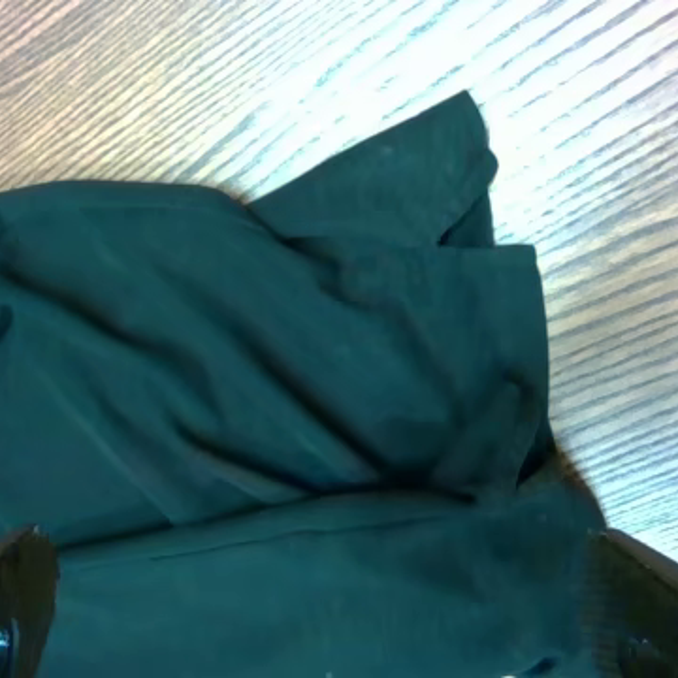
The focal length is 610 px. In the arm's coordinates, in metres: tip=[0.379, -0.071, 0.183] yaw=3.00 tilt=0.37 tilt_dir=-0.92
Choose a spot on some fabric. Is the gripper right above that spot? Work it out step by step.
Fabric: pixel (204, 379)
Spot straight below the gripper: (428, 344)
Offset right in the image ≈ -0.110 m
Offset up in the image ≈ -0.023 m
Image right, in the arm's axes = (cos(yaw), sin(yaw)) = (cos(3.00), sin(3.00)) = (-0.990, 0.141)
Image up, in the arm's axes = (-sin(yaw), cos(yaw)) = (-0.141, -0.990)
Move = offset right × image right + offset up × image up = -0.110 × (-0.990, 0.141) + (-0.023) × (-0.141, -0.990) = (0.112, 0.007) m
New position = tip + move = (0.379, -0.071) + (0.112, 0.007) = (0.491, -0.064) m
Distance to move = √(0.112² + 0.007²) = 0.112 m
Lined up (within 0.02 m)? 0.112 ≥ 0.02, so no
